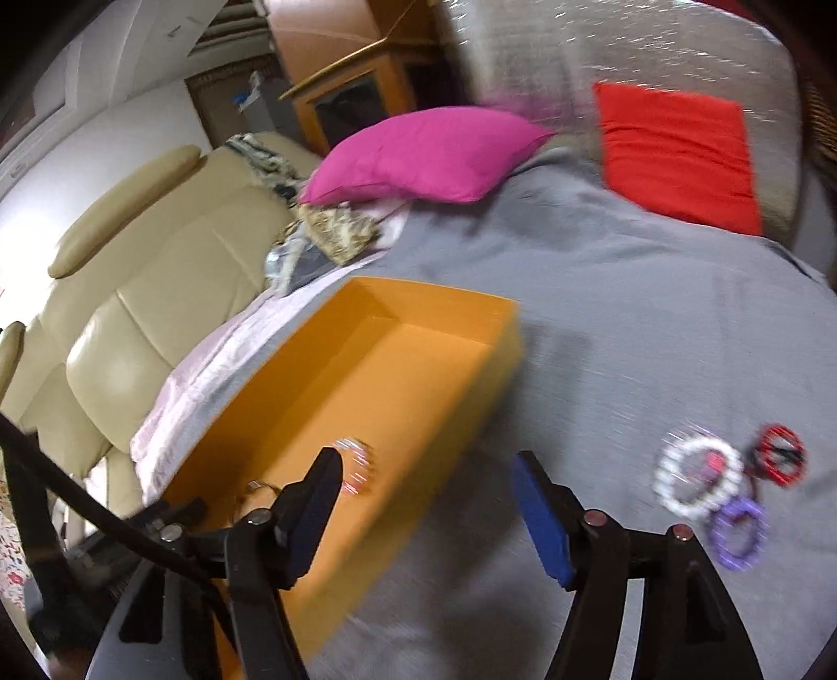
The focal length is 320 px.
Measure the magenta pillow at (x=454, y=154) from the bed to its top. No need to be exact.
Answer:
8 inches
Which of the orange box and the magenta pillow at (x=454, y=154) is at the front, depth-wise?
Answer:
the orange box
